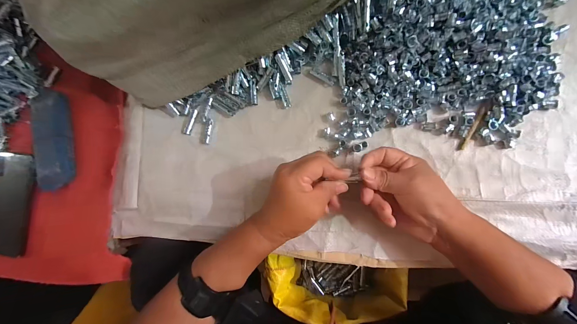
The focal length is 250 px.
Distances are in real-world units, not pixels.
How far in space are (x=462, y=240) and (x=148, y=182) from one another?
1.374ft

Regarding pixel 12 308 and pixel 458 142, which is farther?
pixel 12 308

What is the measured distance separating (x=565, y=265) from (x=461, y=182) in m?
0.147

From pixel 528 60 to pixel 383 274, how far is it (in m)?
0.374

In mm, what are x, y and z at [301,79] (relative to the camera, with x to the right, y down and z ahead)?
(19, -120, 358)

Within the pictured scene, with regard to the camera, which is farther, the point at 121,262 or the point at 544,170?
the point at 121,262

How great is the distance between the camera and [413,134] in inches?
12.92

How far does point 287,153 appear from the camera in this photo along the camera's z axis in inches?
13.80

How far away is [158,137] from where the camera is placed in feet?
1.274

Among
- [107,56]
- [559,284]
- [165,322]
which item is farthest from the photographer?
[107,56]

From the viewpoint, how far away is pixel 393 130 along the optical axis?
0.333m

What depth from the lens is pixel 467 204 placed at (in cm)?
31.0

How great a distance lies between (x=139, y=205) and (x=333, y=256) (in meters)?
0.307

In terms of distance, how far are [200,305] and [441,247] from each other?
0.274 metres

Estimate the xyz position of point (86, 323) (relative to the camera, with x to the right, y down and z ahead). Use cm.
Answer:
(-40.4, 32.4, 49.3)

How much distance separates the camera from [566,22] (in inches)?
11.72

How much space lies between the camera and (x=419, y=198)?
25.6cm

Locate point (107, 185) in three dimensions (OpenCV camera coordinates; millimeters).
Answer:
(-278, 36, 378)

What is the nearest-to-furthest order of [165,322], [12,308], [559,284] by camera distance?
[559,284] → [165,322] → [12,308]

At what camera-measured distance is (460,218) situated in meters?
0.250

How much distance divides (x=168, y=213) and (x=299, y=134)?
236mm

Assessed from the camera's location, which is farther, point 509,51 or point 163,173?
point 163,173

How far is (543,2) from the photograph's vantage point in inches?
11.90
